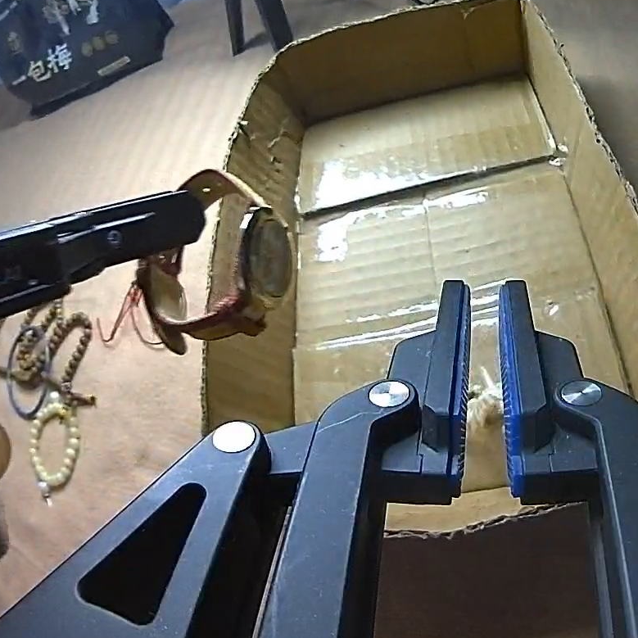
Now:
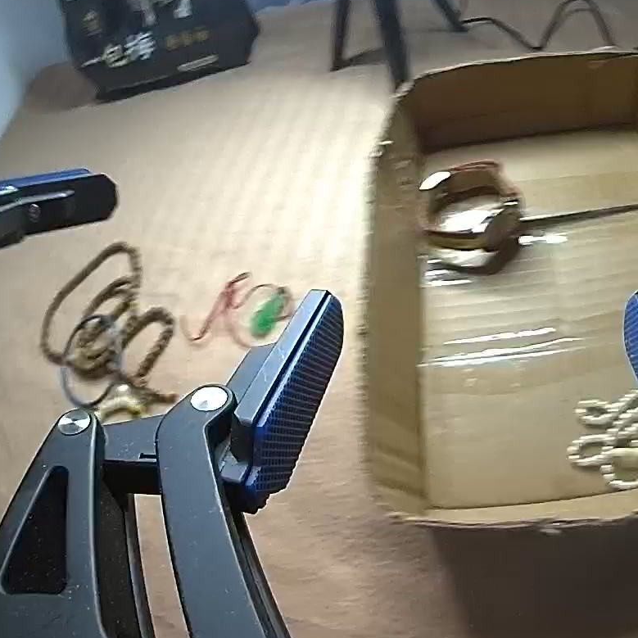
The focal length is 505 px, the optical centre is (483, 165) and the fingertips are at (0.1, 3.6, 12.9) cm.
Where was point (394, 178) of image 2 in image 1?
[264, 157]
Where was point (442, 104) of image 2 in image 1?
[312, 74]
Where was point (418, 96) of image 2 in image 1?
[283, 69]
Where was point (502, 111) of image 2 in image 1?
[377, 74]
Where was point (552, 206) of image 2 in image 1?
[431, 170]
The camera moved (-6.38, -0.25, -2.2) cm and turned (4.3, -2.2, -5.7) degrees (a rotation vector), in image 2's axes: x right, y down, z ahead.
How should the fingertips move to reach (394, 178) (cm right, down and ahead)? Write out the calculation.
In image 1: (264, 157)
Lens distortion: too large to triangulate
Depth by eye ≈ 29.4 cm
Right of the camera = (x - centre x) * depth / focal length = (394 - 483) * 29.4 / 505 = -5.2 cm
Down from the camera = (y - centre y) * depth / focal length = (178 - 165) * 29.4 / 505 = 0.8 cm
From the fingertips = (right, down, depth) - fingertips = (-5.2, 0.8, 29.4) - (0.1, 3.6, 12.9) = (-5.3, -2.8, 16.5) cm
Between the fingers? no
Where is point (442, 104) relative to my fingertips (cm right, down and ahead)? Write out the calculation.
In image 1: (312, 74)
Lens distortion: too large to triangulate
Depth by eye ≈ 33.6 cm
Right of the camera = (x - centre x) * depth / focal length = (442 - 483) * 33.6 / 505 = -2.7 cm
Down from the camera = (y - centre y) * depth / focal length = (104 - 165) * 33.6 / 505 = -4.1 cm
From the fingertips = (right, down, depth) - fingertips = (-2.7, -4.1, 33.6) - (0.1, 3.6, 12.9) = (-2.8, -7.7, 20.7) cm
Between the fingers? no
